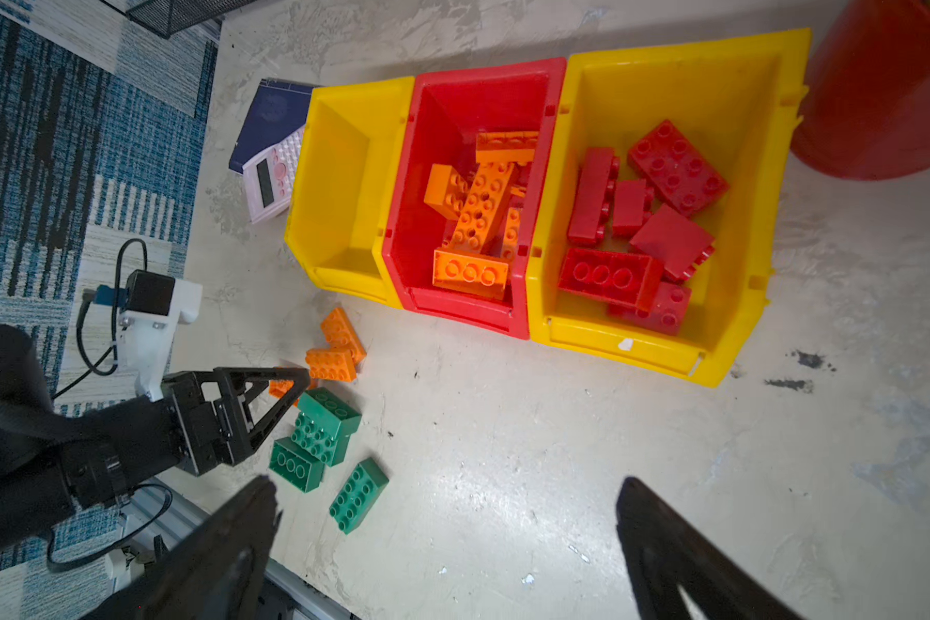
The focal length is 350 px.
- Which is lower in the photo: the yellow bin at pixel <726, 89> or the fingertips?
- The fingertips are lower in the photo.
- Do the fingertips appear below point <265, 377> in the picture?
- Yes.
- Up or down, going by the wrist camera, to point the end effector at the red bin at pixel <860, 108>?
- It's up.
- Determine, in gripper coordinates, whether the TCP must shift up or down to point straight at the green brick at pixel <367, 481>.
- For pointing at the green brick at pixel <367, 481>, the required vertical shift in the gripper's own frame is down.
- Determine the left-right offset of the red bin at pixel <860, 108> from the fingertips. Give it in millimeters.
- Roughly 215 millimeters to the right.
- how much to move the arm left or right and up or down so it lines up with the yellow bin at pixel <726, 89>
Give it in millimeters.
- 171 millimeters to the right and 103 millimeters up should do it.
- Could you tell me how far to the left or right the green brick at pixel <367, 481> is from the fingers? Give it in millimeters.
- For the green brick at pixel <367, 481>: 76 millimeters to the left.
